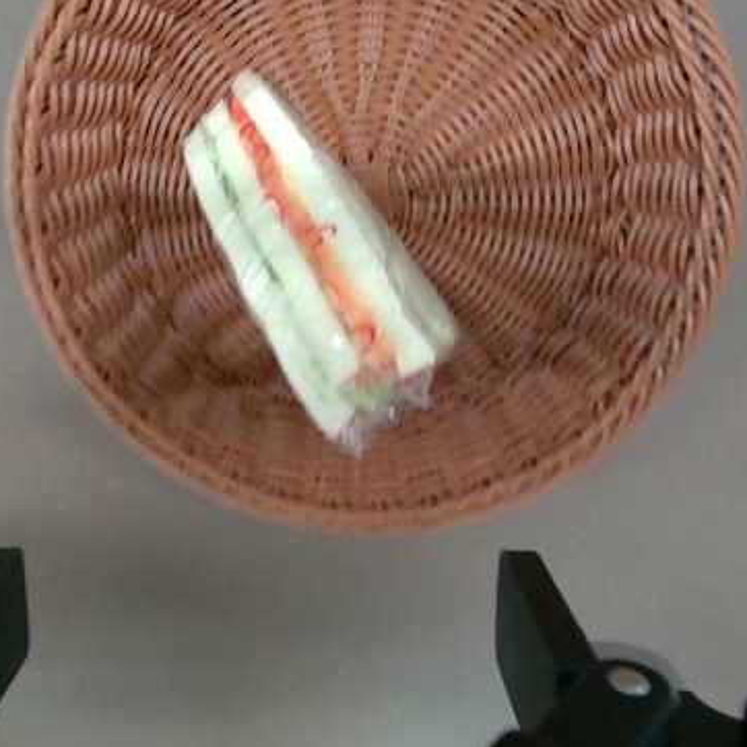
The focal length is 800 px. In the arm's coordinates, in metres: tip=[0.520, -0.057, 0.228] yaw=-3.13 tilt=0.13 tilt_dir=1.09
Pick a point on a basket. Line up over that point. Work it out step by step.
Basket: pixel (570, 110)
Where the gripper would land: (310, 367)
Offset right in the picture ≈ 0.105 m
Offset up in the picture ≈ 0.079 m
Picture right, in the arm's axes = (cos(yaw), sin(yaw)) = (cos(-3.13), sin(-3.13)) = (-1.000, -0.012)
Picture up, in the arm's axes = (-sin(yaw), cos(yaw)) = (0.012, -1.000)
Move = offset right · picture right + offset up · picture up = 0.105 · (-1.000, -0.012) + 0.079 · (0.012, -1.000) = (-0.104, -0.080) m
Target = tip + move = (0.520, -0.057) + (-0.104, -0.080) = (0.416, -0.137) m
Length of the move = √((-0.104)² + (-0.080)²) = 0.131 m
Lined up before the move (within 0.02 m)? 0.131 ≥ 0.02, so no
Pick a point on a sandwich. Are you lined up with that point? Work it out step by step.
Sandwich: pixel (312, 285)
Where the gripper would land: (310, 367)
Offset right in the picture ≈ 0.000 m
Offset up in the picture ≈ 0.024 m
Picture right, in the arm's axes = (cos(yaw), sin(yaw)) = (cos(-3.13), sin(-3.13)) = (-1.000, -0.012)
Picture up, in the arm's axes = (-sin(yaw), cos(yaw)) = (0.012, -1.000)
Move = offset right · picture right + offset up · picture up = 0.000 · (-1.000, -0.012) + 0.024 · (0.012, -1.000) = (0.000, -0.024) m
Target = tip + move = (0.520, -0.057) + (0.000, -0.024) = (0.520, -0.081) m
Length of the move = √(0.000² + (-0.024)²) = 0.024 m
Lined up (within 0.02 m)? 0.024 ≥ 0.02, so no
